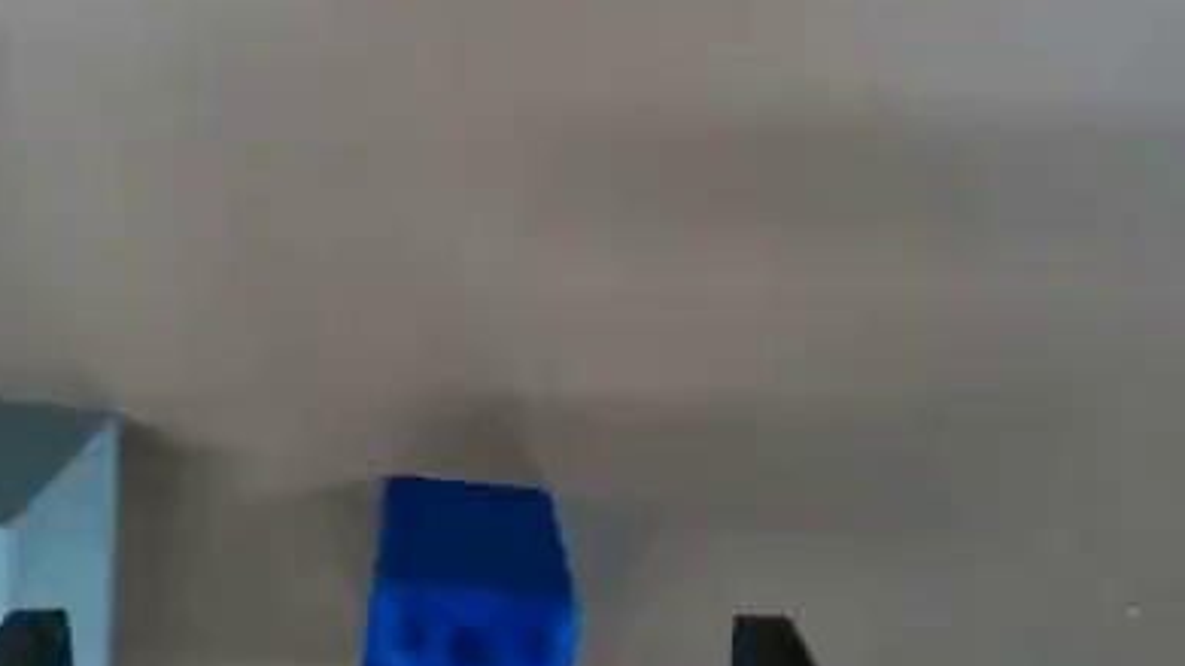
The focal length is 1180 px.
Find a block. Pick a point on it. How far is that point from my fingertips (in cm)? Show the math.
Where the fingertips would meet: pixel (407, 637), depth ≈ 15.6 cm
Block: pixel (475, 615), depth ≈ 24.8 cm
Ahead = object depth − fingertip depth = 24.8 − 15.6 = 9.2 cm
Right of the fingertips ≈ 0.9 cm
Down from the fingertips ≈ 2.5 cm
Straight-line distance = √(ahead² + right² + down²) = √(9.2² + 0.9² + 2.5²) = 9.6 cm
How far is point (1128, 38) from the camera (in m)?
0.302
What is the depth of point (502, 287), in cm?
30.9
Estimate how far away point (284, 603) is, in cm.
32.3
